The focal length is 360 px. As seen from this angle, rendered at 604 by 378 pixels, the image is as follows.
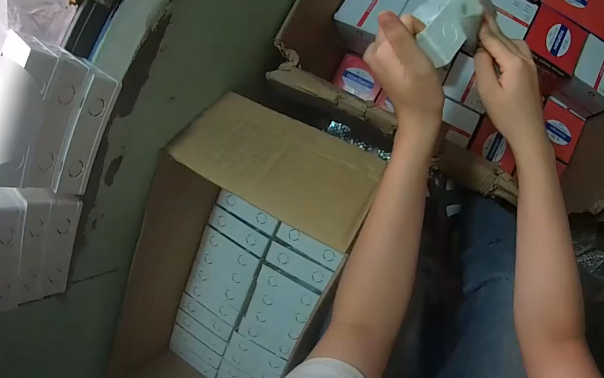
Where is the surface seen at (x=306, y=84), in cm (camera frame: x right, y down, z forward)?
(0.5, -16.4, 54.5)

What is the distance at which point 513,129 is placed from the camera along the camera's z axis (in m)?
0.294

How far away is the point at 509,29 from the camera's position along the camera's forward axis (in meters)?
0.562

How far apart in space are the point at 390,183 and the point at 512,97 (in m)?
0.147

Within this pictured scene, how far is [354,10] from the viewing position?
25.38 inches

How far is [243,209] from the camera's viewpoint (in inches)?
25.46

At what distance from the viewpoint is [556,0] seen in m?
0.519

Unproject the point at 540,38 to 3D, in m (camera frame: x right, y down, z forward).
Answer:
(0.461, -0.300, 0.538)

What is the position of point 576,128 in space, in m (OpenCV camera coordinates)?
(0.648, -0.144, 0.651)

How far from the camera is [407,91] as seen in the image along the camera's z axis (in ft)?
0.956

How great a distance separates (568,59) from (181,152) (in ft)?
2.354

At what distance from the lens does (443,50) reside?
0.299 metres

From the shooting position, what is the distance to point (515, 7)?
0.550 meters

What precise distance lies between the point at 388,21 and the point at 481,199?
385 mm

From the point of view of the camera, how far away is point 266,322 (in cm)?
64.0
